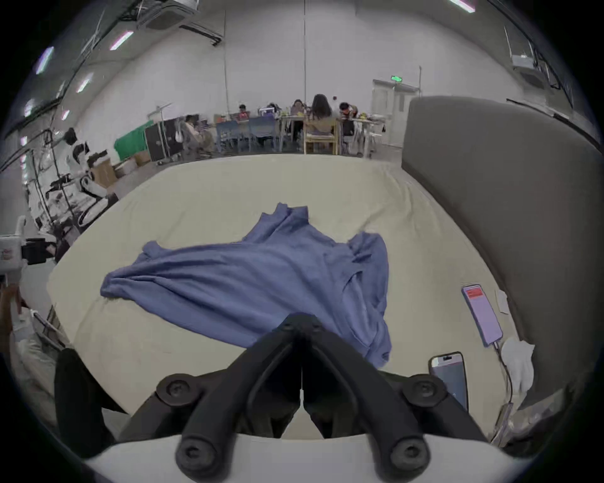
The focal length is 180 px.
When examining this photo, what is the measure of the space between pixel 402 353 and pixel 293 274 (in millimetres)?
261

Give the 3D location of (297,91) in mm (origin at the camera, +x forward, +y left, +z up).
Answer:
(4189, 123, 4558)

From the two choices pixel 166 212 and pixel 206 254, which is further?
pixel 166 212

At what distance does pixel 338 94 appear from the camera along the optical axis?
412.9cm

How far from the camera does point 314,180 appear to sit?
2.577 feet

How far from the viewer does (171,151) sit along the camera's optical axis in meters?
3.921

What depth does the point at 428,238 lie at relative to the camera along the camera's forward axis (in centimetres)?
46.9

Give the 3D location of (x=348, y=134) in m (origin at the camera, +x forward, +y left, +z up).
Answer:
(3.538, -1.064, 2.447)

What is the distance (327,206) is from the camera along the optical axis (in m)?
0.601

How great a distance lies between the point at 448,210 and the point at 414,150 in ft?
1.695

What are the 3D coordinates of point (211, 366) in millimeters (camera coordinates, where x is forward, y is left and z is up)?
(223, 149, -205)

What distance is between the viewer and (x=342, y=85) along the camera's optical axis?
12.899 ft

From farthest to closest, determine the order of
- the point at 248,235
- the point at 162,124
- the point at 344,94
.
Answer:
1. the point at 344,94
2. the point at 162,124
3. the point at 248,235

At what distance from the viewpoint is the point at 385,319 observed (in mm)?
294

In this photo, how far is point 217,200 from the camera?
65.4 cm

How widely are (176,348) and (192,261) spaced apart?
0.653 ft

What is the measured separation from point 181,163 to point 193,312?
4948 millimetres

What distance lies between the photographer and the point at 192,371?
0.210 meters

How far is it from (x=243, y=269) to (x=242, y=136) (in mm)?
3710

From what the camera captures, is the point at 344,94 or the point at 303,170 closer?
the point at 303,170

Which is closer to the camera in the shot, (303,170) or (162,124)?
(303,170)

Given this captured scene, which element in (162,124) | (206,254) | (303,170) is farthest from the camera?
(162,124)

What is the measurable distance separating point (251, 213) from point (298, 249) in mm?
249
